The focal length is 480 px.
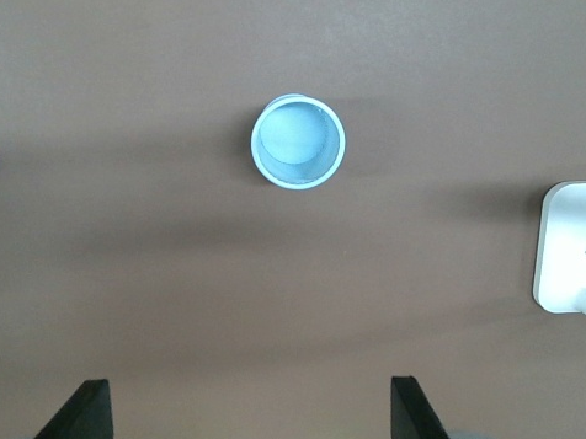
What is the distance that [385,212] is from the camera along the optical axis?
579mm

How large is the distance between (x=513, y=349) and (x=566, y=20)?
41.0 cm

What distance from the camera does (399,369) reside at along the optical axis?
2.111ft

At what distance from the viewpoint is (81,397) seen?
5.25 inches

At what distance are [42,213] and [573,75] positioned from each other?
0.640m

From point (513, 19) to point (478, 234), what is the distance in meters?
0.248

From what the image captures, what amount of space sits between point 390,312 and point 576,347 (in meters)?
0.258

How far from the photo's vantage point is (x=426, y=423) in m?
0.120

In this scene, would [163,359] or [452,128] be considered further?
[163,359]

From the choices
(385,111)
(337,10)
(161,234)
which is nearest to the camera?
(337,10)

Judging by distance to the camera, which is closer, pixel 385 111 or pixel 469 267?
pixel 385 111

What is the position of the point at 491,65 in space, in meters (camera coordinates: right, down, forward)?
(0.222, -0.172, 0.532)

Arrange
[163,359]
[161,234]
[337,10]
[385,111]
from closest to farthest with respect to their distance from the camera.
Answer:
1. [337,10]
2. [385,111]
3. [161,234]
4. [163,359]

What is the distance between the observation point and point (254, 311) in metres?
0.613

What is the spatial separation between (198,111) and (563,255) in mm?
470

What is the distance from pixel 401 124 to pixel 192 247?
0.951 ft

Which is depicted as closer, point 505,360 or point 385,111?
point 385,111

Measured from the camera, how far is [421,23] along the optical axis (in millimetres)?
518

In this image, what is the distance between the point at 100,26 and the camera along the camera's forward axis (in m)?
0.509

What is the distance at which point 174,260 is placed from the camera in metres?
0.590

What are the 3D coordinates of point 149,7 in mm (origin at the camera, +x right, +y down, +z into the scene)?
(-155, -229, 505)

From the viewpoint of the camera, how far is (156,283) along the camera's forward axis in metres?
0.599

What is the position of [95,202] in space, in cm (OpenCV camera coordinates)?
(-23.8, -2.1, 56.7)
